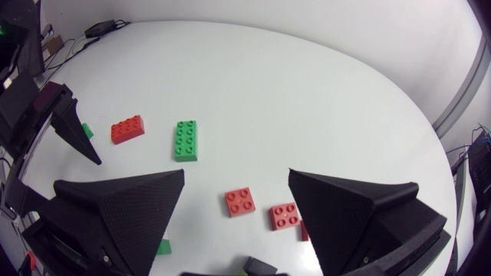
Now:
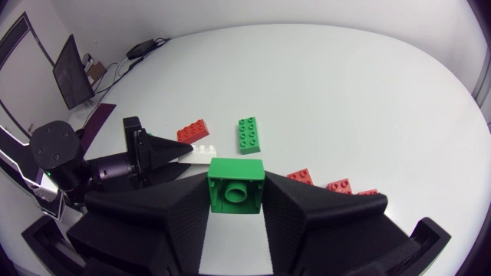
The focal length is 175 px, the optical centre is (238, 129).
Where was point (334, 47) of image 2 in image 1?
[296, 59]
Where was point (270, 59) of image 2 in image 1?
[225, 60]
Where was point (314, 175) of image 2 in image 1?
[255, 195]
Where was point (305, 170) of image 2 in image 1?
[246, 189]
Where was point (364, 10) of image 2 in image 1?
[337, 29]
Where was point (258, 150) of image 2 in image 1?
[195, 159]
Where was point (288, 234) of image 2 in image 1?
on the gripper
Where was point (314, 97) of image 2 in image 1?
[265, 108]
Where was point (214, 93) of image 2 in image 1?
[158, 87]
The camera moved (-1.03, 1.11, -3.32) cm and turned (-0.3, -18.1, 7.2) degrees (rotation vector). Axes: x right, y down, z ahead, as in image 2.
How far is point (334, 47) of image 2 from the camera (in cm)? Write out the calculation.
Match in image 1: (296, 59)
Lens distortion: too large to triangulate
Depth by eye ≈ 41.5 cm
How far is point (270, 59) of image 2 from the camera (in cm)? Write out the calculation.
Match in image 1: (225, 60)
Lens distortion: too large to triangulate
Depth by eye ≈ 44.8 cm
